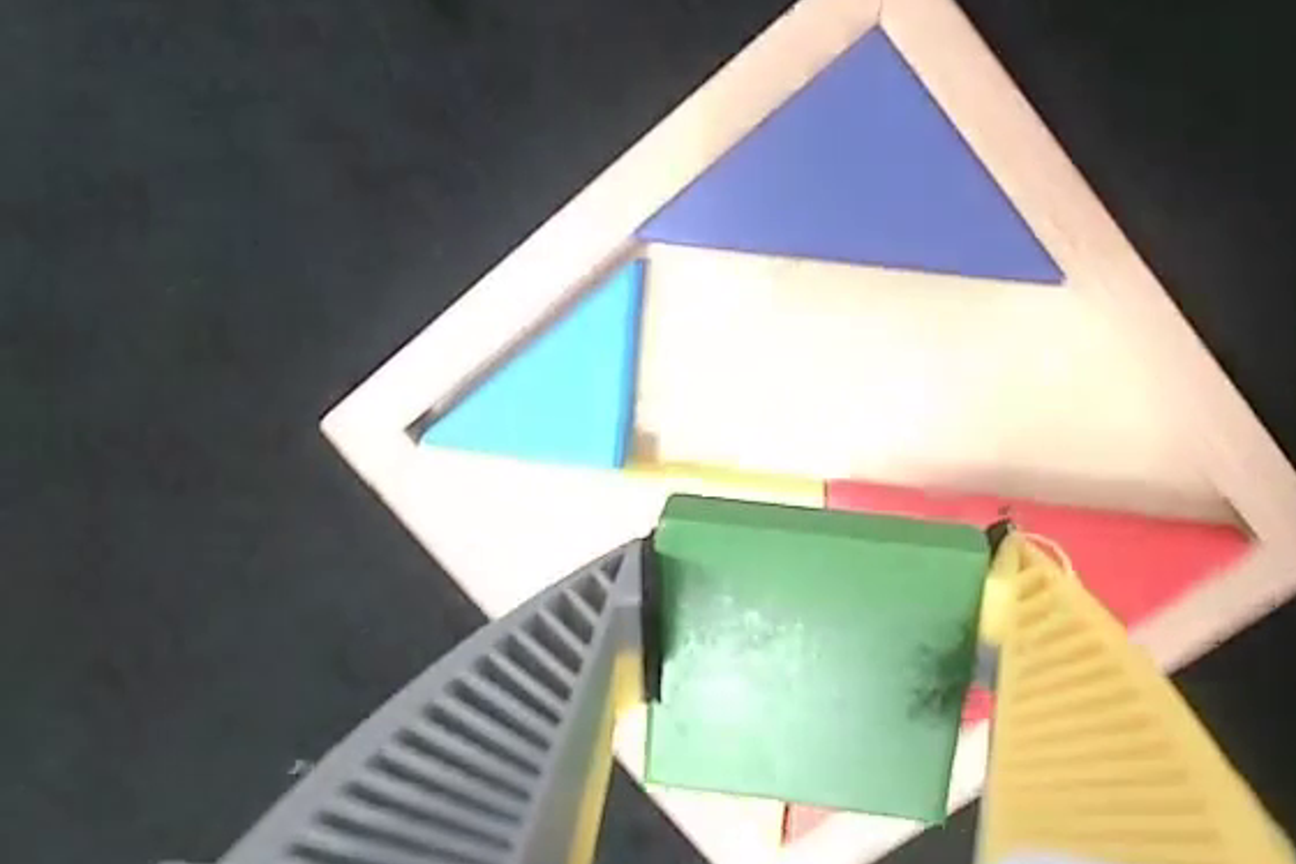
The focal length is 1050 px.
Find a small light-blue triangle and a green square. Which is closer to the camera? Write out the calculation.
Small light-blue triangle: at (557, 400), depth ≈ 17.1 cm
Green square: at (818, 629), depth ≈ 12.4 cm
Compare the depths: 12.4 < 17.1
Closer: green square
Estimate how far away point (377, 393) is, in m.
0.174
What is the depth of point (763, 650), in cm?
12.6
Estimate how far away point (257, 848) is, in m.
0.080
